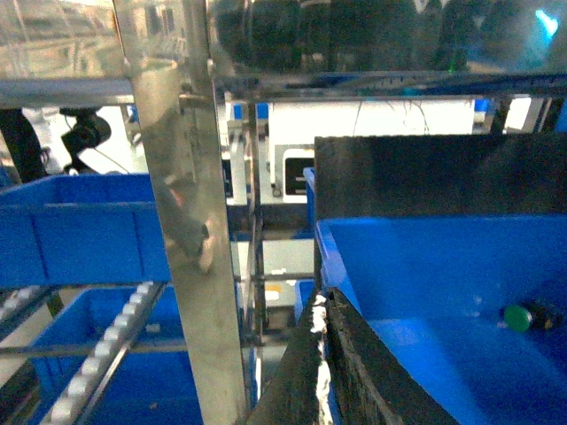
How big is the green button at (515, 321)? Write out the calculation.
Physical span ≈ 3.8 cm
Edges: (513, 330), (521, 306)
Span in the image = √((521 - 513)² + (330 - 306)²) = 25 px
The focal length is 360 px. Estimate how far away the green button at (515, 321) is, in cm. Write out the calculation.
Distance = focal length × physical span / span in the image = 360 × 3.8 / 25 = 54.7 cm
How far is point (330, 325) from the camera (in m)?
0.090
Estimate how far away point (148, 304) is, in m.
0.678
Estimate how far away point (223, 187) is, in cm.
18.2
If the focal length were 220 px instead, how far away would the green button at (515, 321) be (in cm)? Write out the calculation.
Distance = focal length × physical span / span in the image = 220 × 3.8 / 25 = 33.4 cm
